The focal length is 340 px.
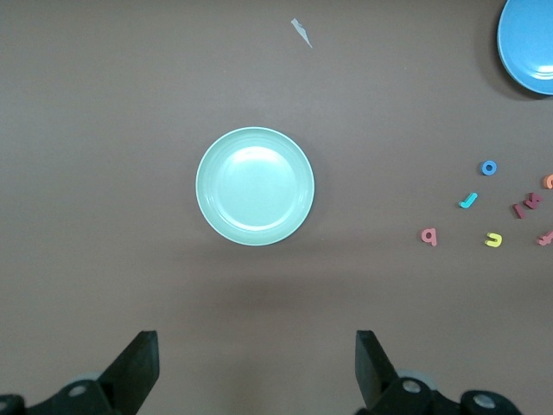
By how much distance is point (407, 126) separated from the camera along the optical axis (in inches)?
22.44

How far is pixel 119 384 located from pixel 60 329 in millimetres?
637

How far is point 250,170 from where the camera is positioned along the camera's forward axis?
0.57 metres

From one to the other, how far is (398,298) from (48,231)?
0.64 meters

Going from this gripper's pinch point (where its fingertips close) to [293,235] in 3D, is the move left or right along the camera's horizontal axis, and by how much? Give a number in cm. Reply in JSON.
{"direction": "right", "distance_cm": 3.5}

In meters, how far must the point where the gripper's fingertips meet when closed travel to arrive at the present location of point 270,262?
0.44

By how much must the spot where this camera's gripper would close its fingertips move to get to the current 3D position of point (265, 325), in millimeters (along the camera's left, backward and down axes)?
(15, -453, 148)

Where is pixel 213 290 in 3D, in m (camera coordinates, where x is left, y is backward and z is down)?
(0.119, -0.608, 0.145)

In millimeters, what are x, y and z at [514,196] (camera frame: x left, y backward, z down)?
(-416, -586, -26)

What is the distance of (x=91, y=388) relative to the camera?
4.11 inches

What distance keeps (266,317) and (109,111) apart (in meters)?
0.46

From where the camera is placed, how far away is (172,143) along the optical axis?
57.4 centimetres

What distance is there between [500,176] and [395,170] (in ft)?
0.61

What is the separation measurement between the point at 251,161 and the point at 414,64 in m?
0.32

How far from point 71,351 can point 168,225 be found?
0.31 m

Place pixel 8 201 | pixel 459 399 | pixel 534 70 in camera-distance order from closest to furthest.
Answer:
pixel 534 70 → pixel 8 201 → pixel 459 399

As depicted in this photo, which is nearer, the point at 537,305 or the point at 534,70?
the point at 534,70

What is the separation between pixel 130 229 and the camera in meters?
0.59

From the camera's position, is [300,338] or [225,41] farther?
[300,338]

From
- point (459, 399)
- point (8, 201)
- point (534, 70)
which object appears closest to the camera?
point (534, 70)

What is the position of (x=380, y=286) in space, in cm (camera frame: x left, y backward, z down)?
(-18.4, -60.8, 13.7)

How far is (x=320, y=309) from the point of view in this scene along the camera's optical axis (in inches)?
24.12

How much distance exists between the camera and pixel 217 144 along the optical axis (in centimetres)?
55.3

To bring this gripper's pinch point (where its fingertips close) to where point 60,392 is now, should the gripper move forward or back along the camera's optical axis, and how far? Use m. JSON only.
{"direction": "back", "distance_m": 0.061}

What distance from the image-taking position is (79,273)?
60.4 cm

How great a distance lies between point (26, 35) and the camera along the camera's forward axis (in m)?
0.55

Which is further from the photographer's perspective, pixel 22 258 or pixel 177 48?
pixel 22 258
